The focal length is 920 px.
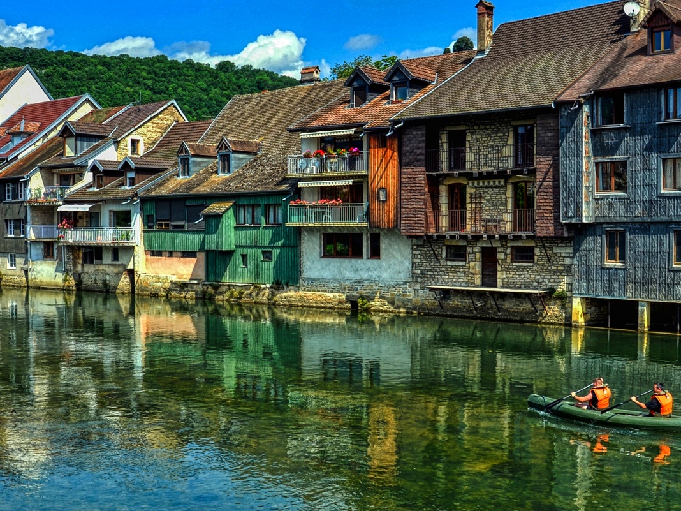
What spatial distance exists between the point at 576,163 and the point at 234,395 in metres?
19.6

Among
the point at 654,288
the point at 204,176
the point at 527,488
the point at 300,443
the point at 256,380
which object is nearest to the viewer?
the point at 527,488

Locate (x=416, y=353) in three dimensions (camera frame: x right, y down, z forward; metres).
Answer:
(2.82, 3.66, 34.68)

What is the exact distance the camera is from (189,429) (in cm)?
2313

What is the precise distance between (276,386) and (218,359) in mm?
5764

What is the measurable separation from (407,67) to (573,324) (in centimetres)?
1597

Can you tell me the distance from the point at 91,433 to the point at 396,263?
2610cm

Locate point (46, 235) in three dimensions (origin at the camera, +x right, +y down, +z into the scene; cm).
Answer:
(-2073, -139, 6383)

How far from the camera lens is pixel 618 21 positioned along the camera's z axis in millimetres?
43263

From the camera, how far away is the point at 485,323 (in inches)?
1687

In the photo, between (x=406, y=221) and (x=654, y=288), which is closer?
(x=654, y=288)

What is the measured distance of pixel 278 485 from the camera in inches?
733

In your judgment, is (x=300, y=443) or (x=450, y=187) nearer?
(x=300, y=443)

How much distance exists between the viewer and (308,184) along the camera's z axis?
4890 centimetres

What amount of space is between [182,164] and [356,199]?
14838 mm

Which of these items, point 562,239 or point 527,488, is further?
point 562,239

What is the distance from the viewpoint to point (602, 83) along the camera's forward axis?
128 ft

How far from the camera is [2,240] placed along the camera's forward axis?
67.1 metres

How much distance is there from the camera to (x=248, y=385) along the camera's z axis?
28.7 m

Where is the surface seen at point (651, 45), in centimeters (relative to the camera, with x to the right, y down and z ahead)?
(1312, -887, 3952)

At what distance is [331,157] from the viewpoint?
4843cm

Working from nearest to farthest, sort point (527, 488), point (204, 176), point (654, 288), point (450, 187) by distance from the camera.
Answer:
point (527, 488) < point (654, 288) < point (450, 187) < point (204, 176)

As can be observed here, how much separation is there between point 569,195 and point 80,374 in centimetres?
2168
